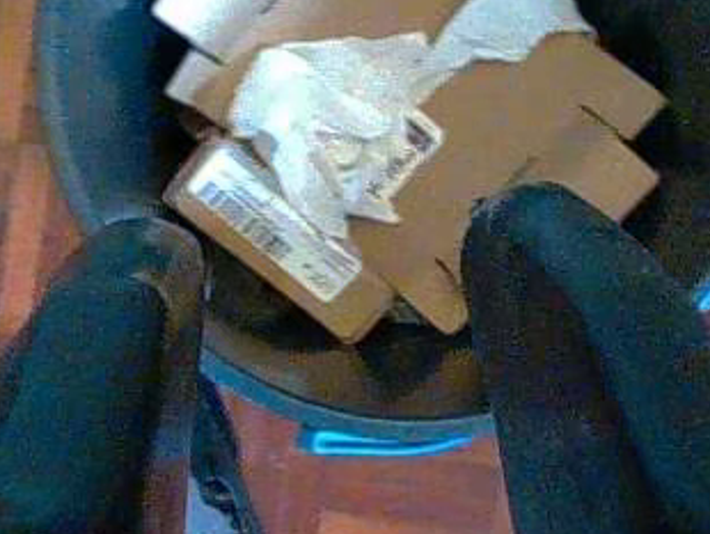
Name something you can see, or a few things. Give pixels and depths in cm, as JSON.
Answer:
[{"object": "black round bin", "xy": [417, 92], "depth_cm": 53.3}]

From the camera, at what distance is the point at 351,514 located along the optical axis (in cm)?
69.1

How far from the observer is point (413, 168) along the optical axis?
0.53 metres

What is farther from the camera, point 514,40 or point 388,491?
point 388,491

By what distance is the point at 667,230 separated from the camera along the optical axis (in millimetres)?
453

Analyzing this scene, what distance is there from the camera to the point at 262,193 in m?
0.51

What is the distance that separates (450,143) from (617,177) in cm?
9.6

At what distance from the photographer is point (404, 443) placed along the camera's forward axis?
15.88 inches

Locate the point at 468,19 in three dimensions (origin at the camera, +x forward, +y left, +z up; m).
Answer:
(0.518, -0.061, 0.132)

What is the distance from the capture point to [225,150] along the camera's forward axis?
501 millimetres

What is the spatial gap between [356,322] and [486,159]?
11.4 cm

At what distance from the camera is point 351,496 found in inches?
27.18

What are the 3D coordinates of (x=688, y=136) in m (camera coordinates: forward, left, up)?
(0.458, -0.160, 0.062)

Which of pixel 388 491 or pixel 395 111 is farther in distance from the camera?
pixel 388 491

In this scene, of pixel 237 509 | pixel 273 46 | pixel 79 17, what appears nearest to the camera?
pixel 79 17

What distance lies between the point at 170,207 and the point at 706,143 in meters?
0.27

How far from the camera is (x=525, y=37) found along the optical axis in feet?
1.68

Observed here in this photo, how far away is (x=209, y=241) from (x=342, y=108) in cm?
10.3
